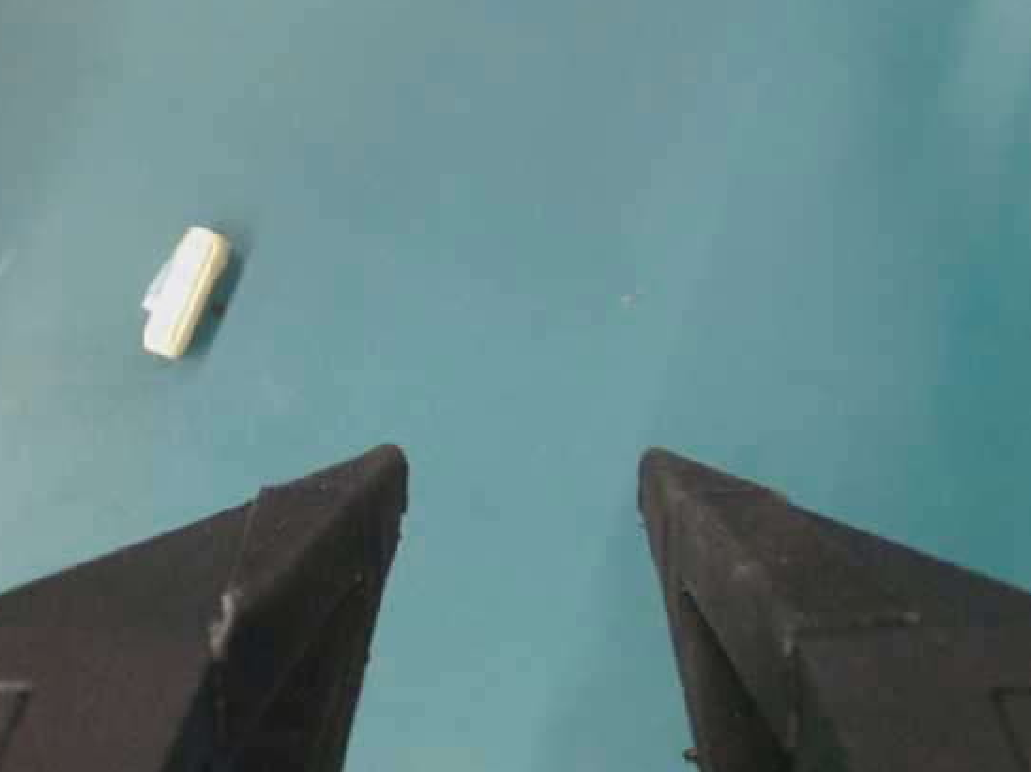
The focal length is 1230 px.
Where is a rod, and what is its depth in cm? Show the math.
Pixel: (185, 291)
Edges: (161, 357), (218, 229)
Size in pixels = √((218 - 161)² + (357 - 229)²) = 140 px
Physical size ≈ 2.5 cm
Distance from the camera = focal length · physical size / size in pixels = 1230 · 2.5 / 140 = 22.0 cm
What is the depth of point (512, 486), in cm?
23.6
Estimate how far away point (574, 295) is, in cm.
23.7
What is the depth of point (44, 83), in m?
0.221
